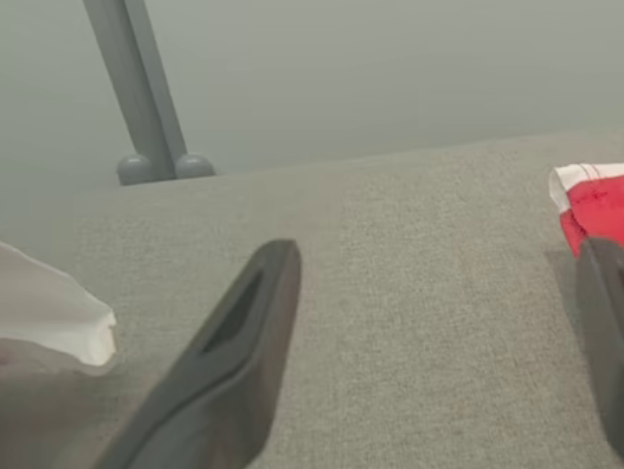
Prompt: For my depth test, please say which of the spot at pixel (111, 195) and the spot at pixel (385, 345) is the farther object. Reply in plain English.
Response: Seen from the camera, of the spot at pixel (111, 195) and the spot at pixel (385, 345) the further one is the spot at pixel (111, 195).

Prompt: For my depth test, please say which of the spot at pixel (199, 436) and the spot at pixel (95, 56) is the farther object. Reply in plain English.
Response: Seen from the camera, of the spot at pixel (199, 436) and the spot at pixel (95, 56) the further one is the spot at pixel (95, 56).

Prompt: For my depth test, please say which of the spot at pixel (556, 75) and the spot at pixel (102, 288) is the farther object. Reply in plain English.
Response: Seen from the camera, of the spot at pixel (556, 75) and the spot at pixel (102, 288) the further one is the spot at pixel (556, 75).

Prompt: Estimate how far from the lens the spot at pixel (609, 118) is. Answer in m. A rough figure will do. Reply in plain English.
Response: The scene depth at the spot at pixel (609, 118) is 0.73 m.

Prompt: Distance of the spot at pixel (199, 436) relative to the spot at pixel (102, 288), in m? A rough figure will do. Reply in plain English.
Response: In the real scene, the spot at pixel (102, 288) and the spot at pixel (199, 436) are separated by 0.30 m, point to point.

